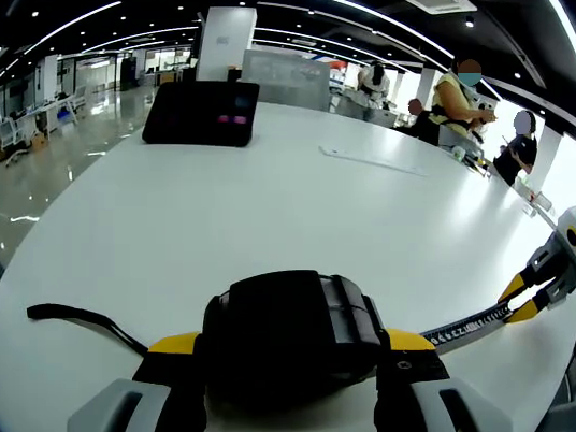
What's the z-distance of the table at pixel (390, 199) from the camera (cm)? It's 36.9 centimeters away.
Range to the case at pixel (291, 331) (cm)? Roughly 6.7 centimeters from the viewpoint.
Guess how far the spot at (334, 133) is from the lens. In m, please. Around 0.681 meters.
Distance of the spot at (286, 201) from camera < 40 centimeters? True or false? true
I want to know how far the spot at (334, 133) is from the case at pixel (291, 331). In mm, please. Just about 699 millimeters.
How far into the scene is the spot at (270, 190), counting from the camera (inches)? 12.4 inches from the camera.
